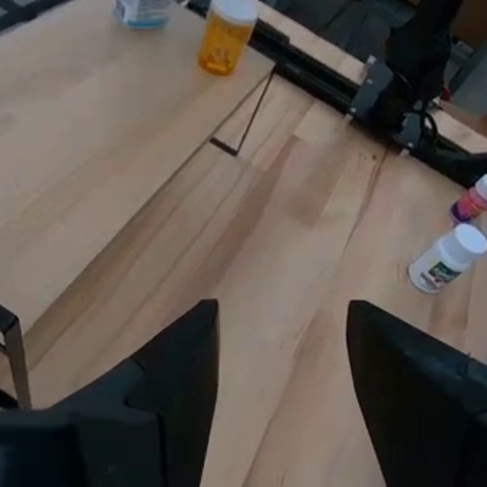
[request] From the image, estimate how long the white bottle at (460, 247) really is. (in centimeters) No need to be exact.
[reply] about 10 centimetres
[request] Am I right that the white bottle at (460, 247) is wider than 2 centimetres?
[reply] yes
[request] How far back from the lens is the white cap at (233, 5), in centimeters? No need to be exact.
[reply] about 42 centimetres
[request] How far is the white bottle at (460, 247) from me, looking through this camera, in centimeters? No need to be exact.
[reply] about 54 centimetres
